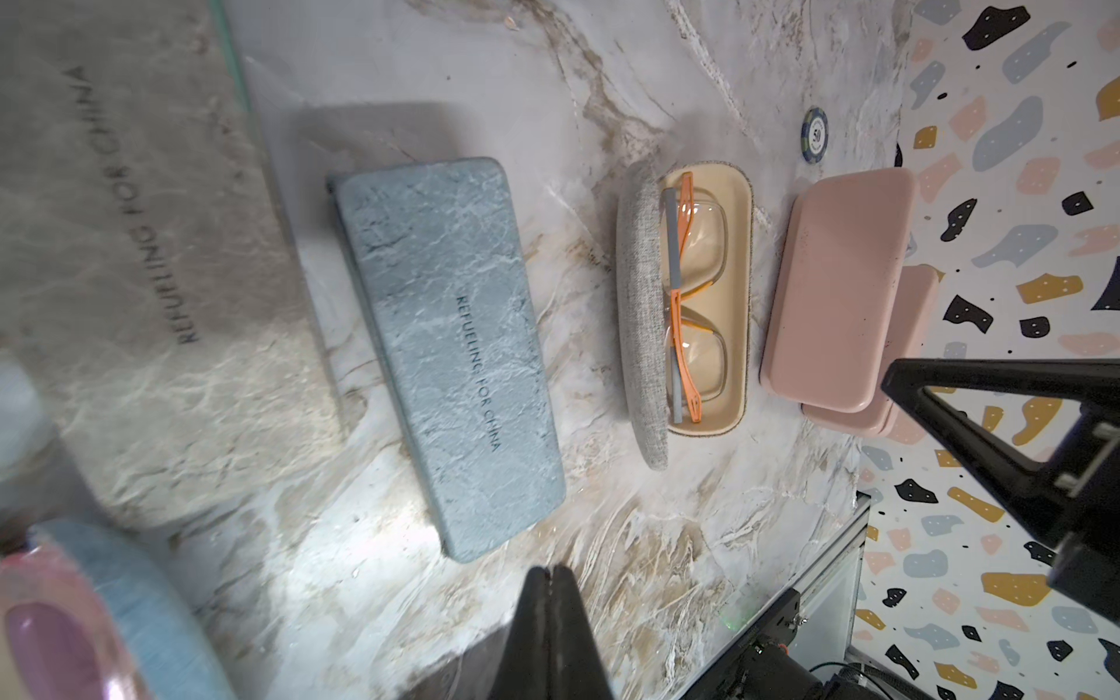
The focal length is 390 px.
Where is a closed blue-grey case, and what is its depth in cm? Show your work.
Pixel: (448, 352)
Edges: (414, 164), (495, 548)
Size in the image = √((495 - 414)² + (548 - 164)²) = 392 px
Real size ≈ 15.5 cm
Depth = focal length · real size / size in the image = 390 · 15.5 / 392 = 15.4 cm
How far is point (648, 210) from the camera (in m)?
0.20
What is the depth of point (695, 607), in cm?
35.8
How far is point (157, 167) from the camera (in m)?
0.11
